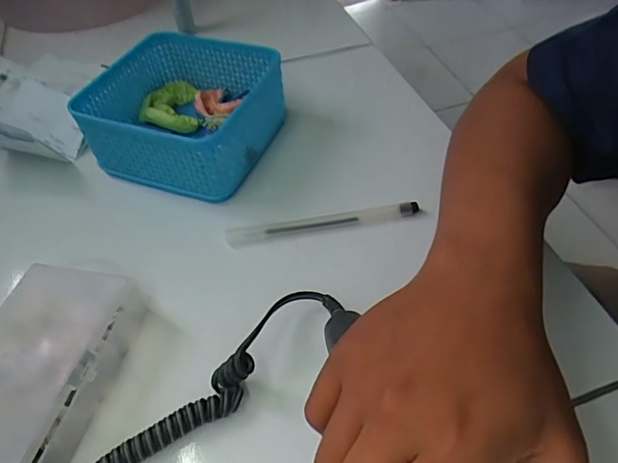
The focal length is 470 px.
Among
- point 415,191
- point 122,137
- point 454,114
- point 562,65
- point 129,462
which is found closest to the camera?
point 129,462

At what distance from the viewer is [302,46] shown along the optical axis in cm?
82.6

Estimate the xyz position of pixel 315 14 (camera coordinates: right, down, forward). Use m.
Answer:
(0.011, -0.368, 0.791)

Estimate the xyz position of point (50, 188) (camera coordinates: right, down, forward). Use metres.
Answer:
(-0.214, -0.036, 0.394)

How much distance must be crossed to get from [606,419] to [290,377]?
175 mm

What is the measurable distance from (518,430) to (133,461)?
18.8cm

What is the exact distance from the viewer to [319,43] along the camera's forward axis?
0.844 m

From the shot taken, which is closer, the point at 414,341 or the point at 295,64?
the point at 414,341

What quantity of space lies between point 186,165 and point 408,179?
241 mm

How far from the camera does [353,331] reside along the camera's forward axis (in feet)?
0.722

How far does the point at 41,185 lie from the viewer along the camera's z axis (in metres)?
0.392

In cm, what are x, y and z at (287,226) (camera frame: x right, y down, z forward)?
(-1.6, -0.4, 34.3)

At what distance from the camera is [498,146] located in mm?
298

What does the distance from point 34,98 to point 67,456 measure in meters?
0.311

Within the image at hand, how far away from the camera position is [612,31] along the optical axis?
0.919 feet

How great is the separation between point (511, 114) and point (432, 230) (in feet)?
0.321

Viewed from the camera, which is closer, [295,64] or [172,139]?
[172,139]

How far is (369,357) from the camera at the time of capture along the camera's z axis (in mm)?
203

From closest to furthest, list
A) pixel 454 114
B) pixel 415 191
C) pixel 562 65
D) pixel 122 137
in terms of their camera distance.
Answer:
1. pixel 562 65
2. pixel 122 137
3. pixel 415 191
4. pixel 454 114

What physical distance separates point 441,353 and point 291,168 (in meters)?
0.272

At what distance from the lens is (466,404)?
0.174 meters

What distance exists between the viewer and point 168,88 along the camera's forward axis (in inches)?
16.91

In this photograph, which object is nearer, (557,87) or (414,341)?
(414,341)
